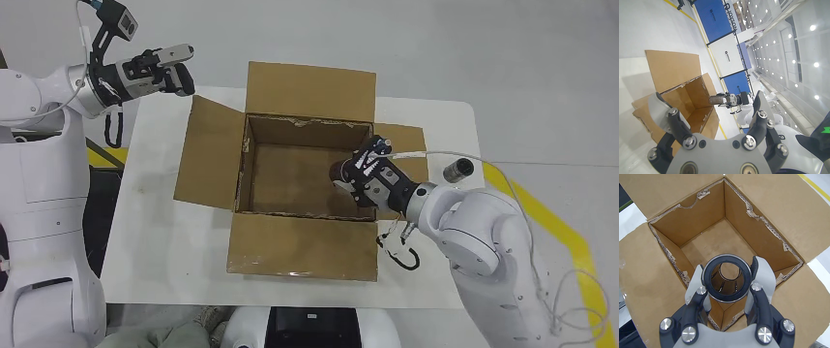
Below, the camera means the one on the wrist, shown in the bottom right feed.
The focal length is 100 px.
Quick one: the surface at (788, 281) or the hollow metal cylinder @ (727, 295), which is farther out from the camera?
the surface at (788, 281)

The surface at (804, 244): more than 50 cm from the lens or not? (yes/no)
no

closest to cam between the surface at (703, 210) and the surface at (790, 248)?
the surface at (790, 248)

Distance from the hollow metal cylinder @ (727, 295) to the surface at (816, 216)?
25.8 cm

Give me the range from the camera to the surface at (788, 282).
19.4 cm

